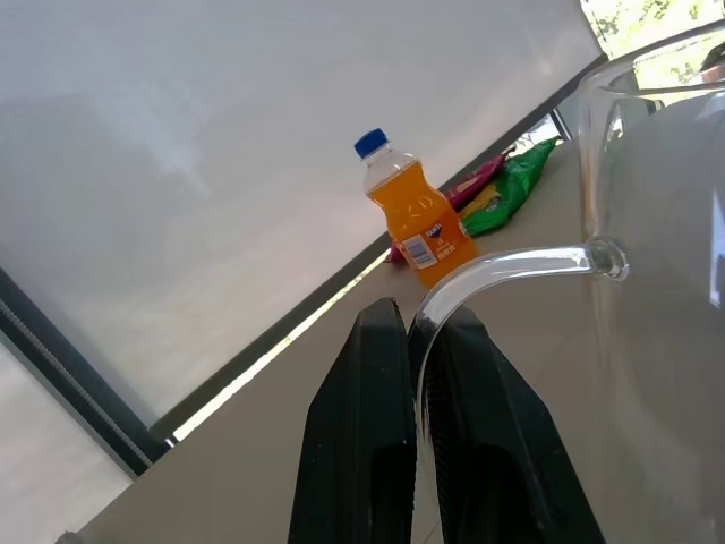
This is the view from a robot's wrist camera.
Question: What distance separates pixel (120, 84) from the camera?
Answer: 64.1cm.

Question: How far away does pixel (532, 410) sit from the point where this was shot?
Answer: 6.6cm.

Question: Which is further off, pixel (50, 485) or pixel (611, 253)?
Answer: Pixel (50, 485).

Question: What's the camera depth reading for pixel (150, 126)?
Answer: 65.8cm.

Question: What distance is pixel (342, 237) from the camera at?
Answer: 80.6cm.

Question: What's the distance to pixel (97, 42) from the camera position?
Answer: 62.9cm.

